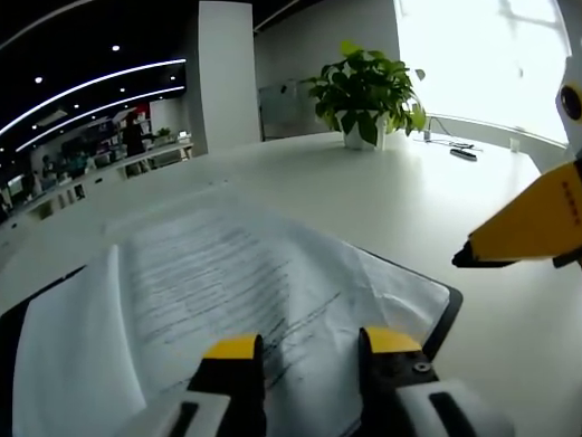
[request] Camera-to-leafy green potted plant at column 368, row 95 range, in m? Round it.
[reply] It's 0.5 meters away.
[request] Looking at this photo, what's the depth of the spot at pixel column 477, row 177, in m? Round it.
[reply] Maybe 0.4 meters.
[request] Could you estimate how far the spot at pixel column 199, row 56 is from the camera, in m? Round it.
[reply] 2.1 meters.
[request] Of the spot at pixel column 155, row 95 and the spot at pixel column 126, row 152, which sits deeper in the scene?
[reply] It would be the spot at pixel column 155, row 95.
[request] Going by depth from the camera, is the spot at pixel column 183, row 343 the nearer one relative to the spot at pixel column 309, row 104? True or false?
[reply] true
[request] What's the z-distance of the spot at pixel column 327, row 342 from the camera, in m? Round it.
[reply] About 0.1 meters from the camera.
